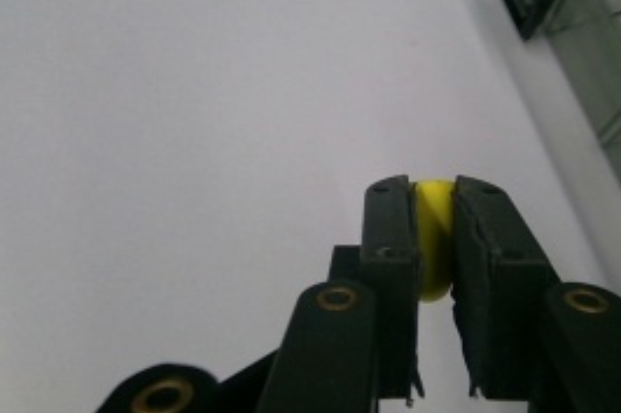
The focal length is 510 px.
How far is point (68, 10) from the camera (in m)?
0.206
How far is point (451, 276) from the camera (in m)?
0.089
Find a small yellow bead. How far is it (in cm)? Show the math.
Location: (435, 239)
Opposite edges: (434, 180), (434, 299)
Size in pixels = 299 − 180 = 119 px
True size ≈ 2.1 cm
Distance = focal length × true size ÷ size in pixels = 510 × 2.1 ÷ 119 = 9.0 cm
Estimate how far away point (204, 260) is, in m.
0.170
